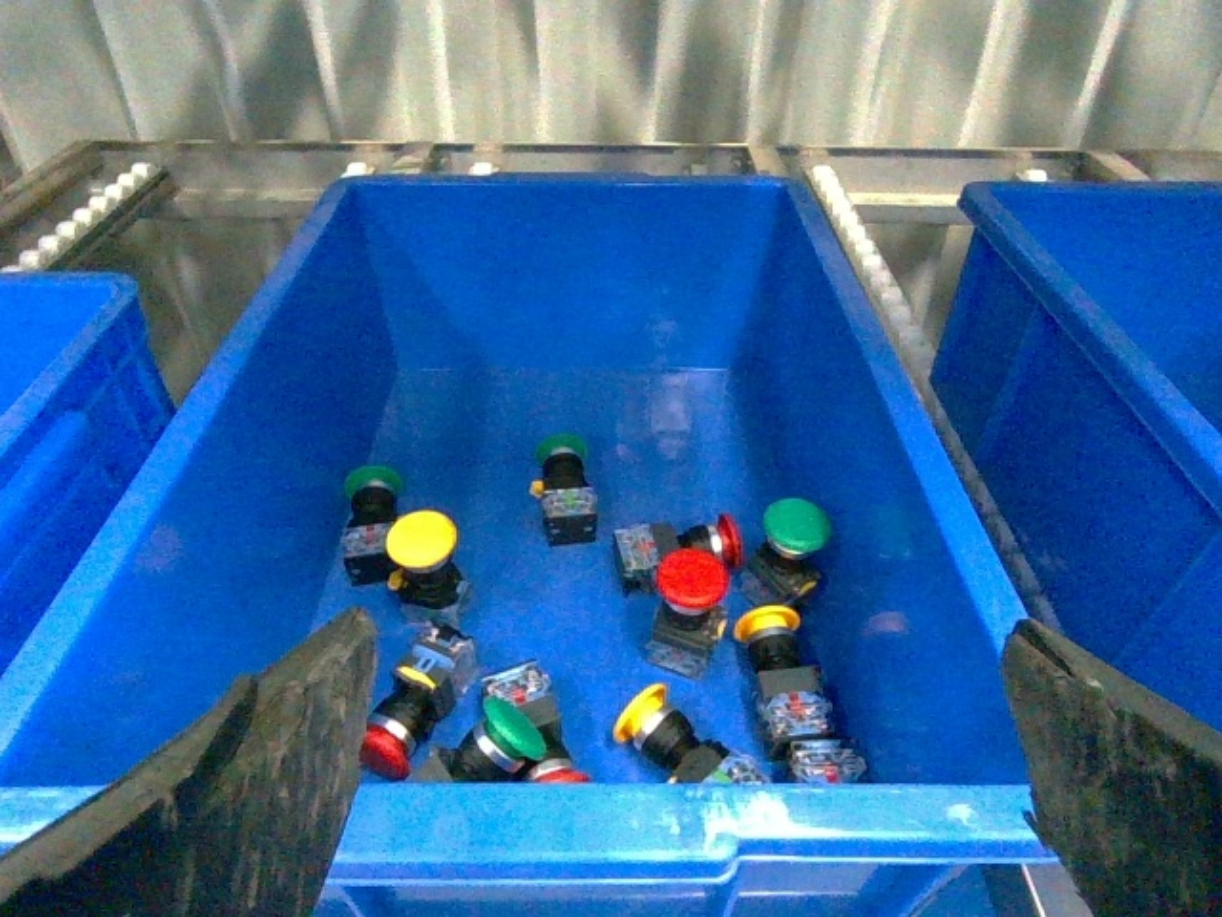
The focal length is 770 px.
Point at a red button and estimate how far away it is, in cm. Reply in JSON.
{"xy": [692, 579], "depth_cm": 41.5}
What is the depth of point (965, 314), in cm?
55.9
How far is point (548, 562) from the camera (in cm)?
51.8
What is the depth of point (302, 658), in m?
0.09
